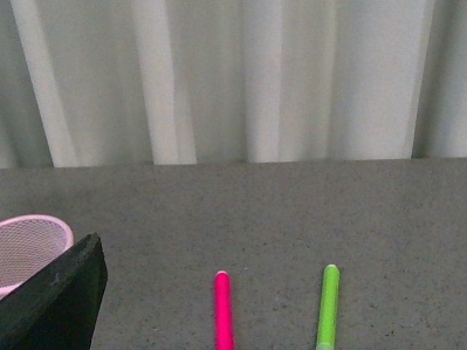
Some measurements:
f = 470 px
If you widened the canvas to add room next to the pink cup at pixel x=11, y=259 on the side away from the pink pen at pixel x=224, y=322, which edge would you extend, right or left? left
Would it be a mistake to describe the pink cup at pixel x=11, y=259 as being to the right of the pink pen at pixel x=224, y=322 in this photo? yes
